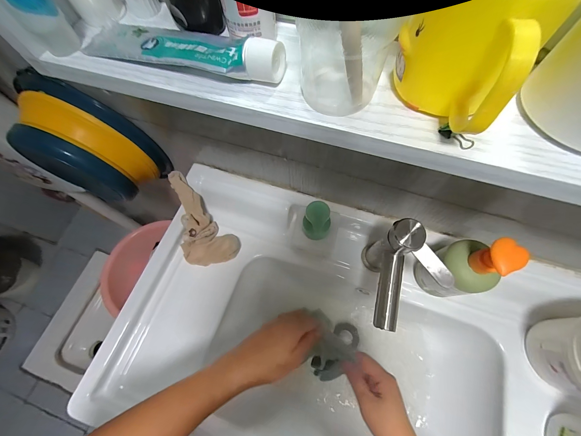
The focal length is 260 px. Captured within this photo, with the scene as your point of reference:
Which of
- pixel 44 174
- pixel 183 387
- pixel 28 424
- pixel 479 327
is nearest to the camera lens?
pixel 183 387

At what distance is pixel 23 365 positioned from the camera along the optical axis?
1.116 m

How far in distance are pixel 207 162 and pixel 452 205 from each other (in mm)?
437

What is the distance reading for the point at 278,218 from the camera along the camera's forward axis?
0.511 metres

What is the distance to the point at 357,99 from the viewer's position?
0.168 m

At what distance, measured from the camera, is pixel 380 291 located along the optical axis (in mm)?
359

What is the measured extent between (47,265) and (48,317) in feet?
0.911

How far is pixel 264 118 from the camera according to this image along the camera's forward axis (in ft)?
0.592

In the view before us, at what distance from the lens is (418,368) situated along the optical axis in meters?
0.506

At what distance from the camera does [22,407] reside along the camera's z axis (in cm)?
117.0

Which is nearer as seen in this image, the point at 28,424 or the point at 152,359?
the point at 152,359

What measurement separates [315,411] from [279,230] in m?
0.345

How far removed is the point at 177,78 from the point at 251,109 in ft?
0.222

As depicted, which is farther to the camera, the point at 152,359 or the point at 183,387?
the point at 152,359

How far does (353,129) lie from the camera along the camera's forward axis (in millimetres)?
169

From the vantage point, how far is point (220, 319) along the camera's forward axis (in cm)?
46.7

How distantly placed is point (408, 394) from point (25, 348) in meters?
1.616

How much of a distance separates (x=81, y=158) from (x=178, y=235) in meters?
0.212

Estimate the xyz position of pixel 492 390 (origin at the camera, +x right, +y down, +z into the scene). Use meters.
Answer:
(0.331, 0.282, 0.419)

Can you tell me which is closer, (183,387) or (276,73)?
(276,73)

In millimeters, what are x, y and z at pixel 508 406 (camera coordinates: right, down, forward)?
(338, 292, 398)

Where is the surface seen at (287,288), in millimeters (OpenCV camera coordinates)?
(-7, 151, 549)

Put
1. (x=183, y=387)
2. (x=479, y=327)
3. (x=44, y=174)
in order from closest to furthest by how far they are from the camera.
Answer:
(x=183, y=387) < (x=479, y=327) < (x=44, y=174)
